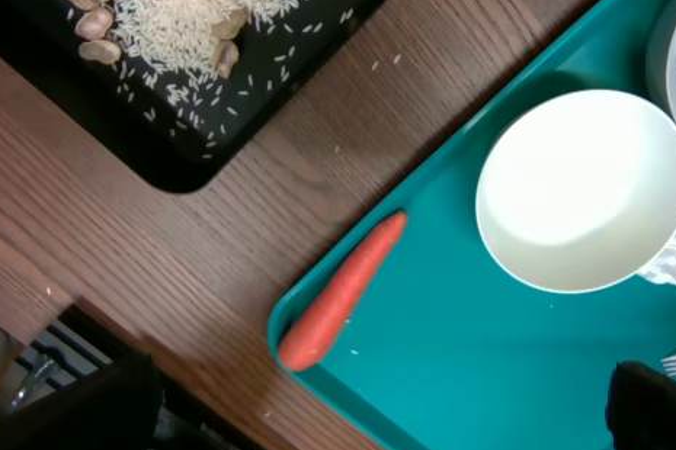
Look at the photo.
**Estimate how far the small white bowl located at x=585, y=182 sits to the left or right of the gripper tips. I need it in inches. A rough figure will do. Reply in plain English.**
The lateral shift required before the jaws line up with the small white bowl located at x=585, y=182 is 5 in right.

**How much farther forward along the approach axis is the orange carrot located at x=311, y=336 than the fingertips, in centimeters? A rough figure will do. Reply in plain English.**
For the fingertips to be even with the orange carrot located at x=311, y=336, the arm must advance 18 cm.

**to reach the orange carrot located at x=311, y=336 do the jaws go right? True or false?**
false

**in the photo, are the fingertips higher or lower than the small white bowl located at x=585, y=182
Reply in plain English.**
In the photo, the fingertips appear lower than the small white bowl located at x=585, y=182.

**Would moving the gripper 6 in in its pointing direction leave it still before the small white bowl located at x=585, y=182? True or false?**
true

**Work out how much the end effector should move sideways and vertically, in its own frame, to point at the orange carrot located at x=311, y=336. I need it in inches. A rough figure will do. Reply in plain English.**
To line the gripper up with the orange carrot located at x=311, y=336 in its own frame, it should move 2 in left and 6 in down.

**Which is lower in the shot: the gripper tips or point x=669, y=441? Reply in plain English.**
In the shot, point x=669, y=441 appears lower than the gripper tips.

